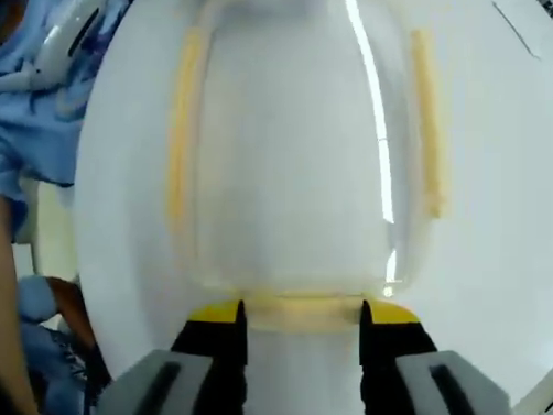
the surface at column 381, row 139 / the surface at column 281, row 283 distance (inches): 4.1
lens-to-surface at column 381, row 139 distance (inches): 5.0
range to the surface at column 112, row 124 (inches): 6.1
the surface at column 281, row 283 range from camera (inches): 4.9
